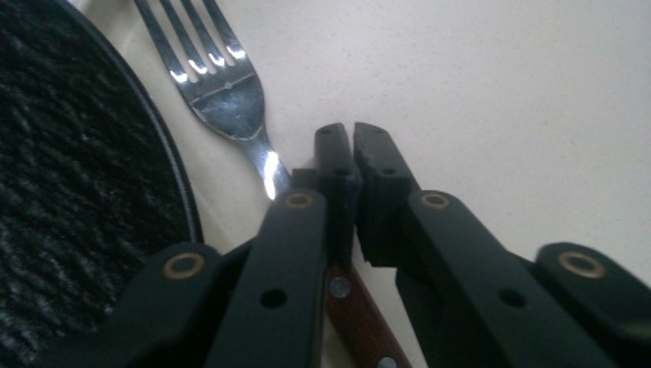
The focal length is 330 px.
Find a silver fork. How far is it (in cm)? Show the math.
Position in the image: (224, 95)
Edge pixels: (191, 107), (254, 70)
Size in the image = sqrt((254 - 191)^2 + (107 - 70)^2) = 73 px
True size: about 2.4 cm
Distance = focal length * true size / size in the image = 330 * 2.4 / 73 = 10.8 cm
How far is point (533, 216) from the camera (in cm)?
12.1
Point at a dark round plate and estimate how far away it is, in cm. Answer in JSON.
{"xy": [99, 209], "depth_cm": 8.5}
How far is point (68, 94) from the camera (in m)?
0.09
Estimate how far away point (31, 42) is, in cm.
8.4
